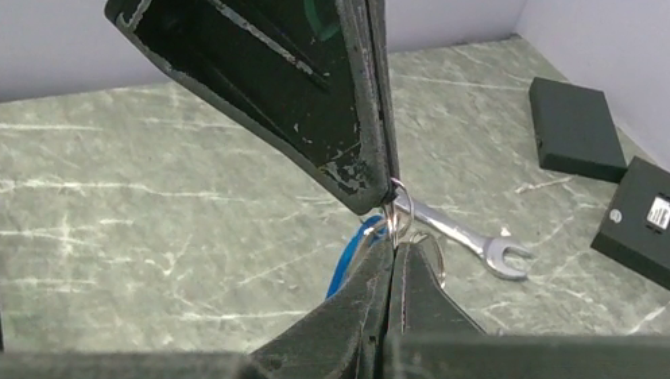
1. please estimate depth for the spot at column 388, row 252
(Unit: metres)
0.13 metres
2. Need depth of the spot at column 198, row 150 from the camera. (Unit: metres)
0.62 metres
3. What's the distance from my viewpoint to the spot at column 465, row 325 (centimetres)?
9 centimetres
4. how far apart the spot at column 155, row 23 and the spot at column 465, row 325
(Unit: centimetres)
12 centimetres
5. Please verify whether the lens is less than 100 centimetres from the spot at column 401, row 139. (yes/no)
yes
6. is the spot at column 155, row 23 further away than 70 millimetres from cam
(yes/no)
yes
